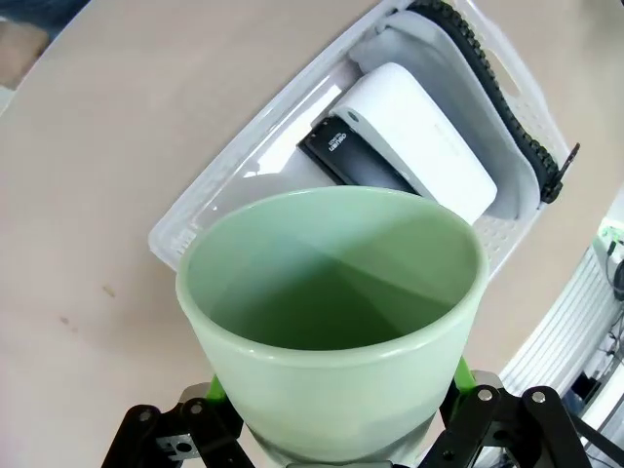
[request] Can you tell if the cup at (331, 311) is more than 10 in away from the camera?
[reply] No
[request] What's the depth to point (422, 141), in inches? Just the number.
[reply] 9.1
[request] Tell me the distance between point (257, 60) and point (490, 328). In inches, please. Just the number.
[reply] 15.0
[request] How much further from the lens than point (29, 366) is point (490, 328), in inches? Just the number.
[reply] 5.1
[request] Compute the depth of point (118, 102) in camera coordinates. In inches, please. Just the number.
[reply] 9.4
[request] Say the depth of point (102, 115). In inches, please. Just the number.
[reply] 9.3
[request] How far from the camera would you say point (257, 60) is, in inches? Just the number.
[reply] 10.2
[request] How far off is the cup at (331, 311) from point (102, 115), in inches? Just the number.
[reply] 9.7
